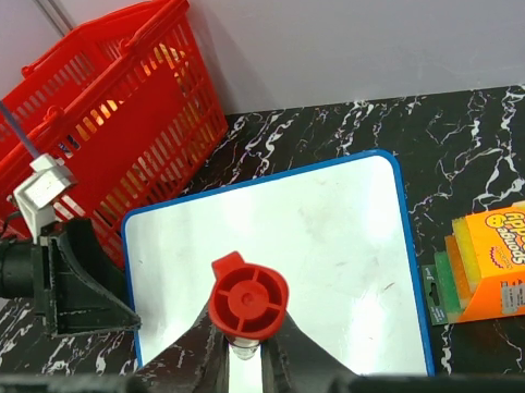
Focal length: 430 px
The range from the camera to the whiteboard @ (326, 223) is 38.6 cm.
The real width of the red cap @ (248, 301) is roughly 1.8 cm.
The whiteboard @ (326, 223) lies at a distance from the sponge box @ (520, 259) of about 15.7 cm.
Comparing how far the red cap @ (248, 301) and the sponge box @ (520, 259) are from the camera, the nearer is the red cap.
